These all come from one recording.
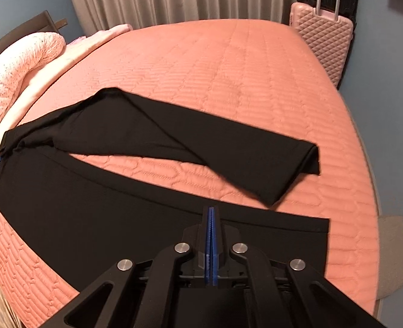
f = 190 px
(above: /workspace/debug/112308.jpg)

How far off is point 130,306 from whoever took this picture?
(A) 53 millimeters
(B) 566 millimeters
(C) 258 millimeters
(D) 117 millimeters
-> A
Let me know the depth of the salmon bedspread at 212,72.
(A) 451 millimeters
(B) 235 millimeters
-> A
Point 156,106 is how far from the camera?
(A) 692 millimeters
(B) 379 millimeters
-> B
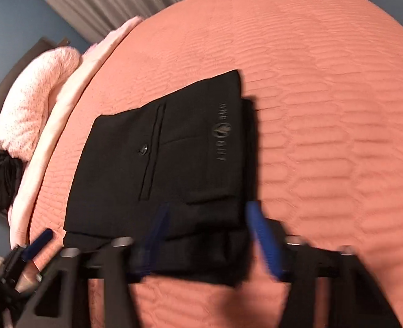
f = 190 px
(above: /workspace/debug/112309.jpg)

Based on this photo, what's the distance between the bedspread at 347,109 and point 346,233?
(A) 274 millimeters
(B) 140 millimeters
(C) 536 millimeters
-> B
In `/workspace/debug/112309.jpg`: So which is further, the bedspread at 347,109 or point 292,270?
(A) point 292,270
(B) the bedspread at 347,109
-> B
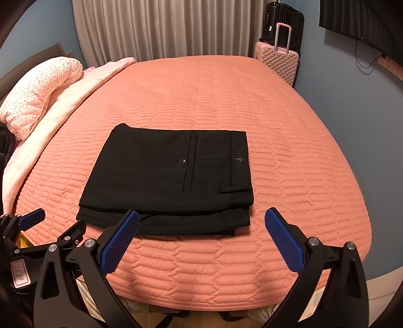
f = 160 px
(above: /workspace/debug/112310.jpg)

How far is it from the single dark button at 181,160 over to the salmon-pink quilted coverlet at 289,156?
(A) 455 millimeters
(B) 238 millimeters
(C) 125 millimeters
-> B
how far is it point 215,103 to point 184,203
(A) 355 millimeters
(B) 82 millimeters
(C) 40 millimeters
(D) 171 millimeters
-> A
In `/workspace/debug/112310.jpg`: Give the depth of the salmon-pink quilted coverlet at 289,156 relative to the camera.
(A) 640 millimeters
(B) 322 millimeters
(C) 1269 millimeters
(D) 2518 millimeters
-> B
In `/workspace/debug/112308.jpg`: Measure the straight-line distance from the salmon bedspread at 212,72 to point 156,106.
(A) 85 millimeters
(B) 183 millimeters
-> B
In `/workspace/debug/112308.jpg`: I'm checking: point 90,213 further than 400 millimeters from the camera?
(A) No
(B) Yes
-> A
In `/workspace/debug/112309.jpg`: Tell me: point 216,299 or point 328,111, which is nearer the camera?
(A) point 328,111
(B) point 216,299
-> B
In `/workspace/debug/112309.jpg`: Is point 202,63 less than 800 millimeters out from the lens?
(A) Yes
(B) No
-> A
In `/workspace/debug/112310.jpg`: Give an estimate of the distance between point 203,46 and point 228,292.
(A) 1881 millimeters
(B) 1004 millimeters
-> A
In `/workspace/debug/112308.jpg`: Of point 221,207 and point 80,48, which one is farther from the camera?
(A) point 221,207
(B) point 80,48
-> B
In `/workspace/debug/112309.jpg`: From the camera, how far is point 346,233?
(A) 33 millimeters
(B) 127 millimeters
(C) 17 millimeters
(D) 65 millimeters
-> B
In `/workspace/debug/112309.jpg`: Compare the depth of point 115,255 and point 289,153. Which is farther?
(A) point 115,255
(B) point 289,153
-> B
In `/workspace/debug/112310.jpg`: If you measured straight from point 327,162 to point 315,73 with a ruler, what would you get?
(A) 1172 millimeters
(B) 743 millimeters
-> A
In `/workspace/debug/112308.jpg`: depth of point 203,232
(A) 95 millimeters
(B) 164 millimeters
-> A
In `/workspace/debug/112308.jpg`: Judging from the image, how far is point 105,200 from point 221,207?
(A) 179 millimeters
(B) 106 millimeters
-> A
